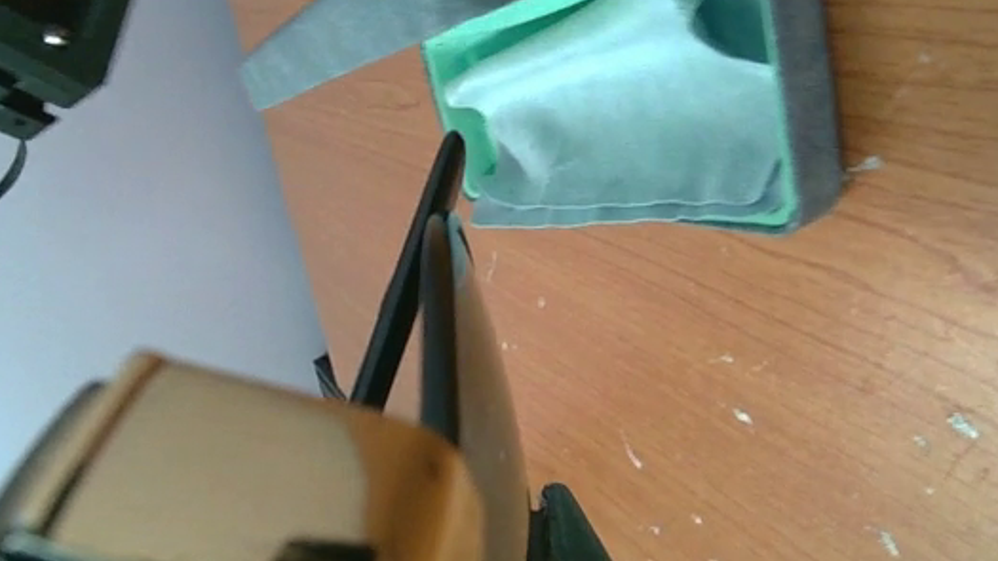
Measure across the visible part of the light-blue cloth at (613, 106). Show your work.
Actual span ≈ 5.7 cm
Edge pixels: (594, 0), (635, 219)
Span in pixels = √((635 − 594)² + (219 − 0)²) = 223 px
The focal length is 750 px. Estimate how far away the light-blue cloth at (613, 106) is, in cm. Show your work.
Distance = focal length × actual span ÷ span in pixels = 750 × 5.7 ÷ 223 = 19.2 cm
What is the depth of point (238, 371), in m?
0.756
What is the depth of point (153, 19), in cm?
62.0
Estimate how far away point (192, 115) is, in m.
0.659
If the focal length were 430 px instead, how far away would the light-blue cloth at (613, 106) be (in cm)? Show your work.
Distance = focal length × actual span ÷ span in pixels = 430 × 5.7 ÷ 223 = 11.0 cm
